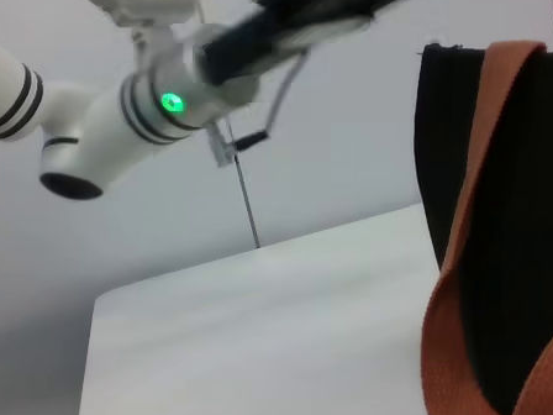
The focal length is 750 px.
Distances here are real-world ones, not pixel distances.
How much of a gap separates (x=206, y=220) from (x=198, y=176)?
0.172 ft

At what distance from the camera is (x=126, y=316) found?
0.74 metres

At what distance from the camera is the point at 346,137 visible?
0.86m

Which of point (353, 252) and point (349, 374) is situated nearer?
point (349, 374)

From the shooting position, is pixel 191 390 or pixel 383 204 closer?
pixel 191 390

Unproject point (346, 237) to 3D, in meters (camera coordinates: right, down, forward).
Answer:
(0.077, 0.033, 0.825)

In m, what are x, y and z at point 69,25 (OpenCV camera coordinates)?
(-0.219, -0.194, 0.787)

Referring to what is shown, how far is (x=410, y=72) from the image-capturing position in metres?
0.86

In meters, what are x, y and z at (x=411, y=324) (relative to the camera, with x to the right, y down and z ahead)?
(0.101, 0.087, 0.567)

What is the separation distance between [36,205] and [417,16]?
47.7 centimetres

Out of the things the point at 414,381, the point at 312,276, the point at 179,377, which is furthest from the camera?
the point at 312,276

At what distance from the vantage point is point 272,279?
0.74 meters

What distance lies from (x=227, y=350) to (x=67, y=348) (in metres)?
0.33

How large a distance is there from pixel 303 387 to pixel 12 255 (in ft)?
1.46

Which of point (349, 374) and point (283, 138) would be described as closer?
point (349, 374)

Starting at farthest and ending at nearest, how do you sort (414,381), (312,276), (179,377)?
1. (312,276)
2. (179,377)
3. (414,381)

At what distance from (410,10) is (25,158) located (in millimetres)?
460

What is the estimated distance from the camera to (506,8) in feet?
2.86

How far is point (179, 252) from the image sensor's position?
853mm

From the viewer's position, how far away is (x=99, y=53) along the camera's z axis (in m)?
0.80

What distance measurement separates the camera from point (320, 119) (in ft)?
2.81

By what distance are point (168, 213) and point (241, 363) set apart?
12.31 inches

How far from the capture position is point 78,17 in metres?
0.79
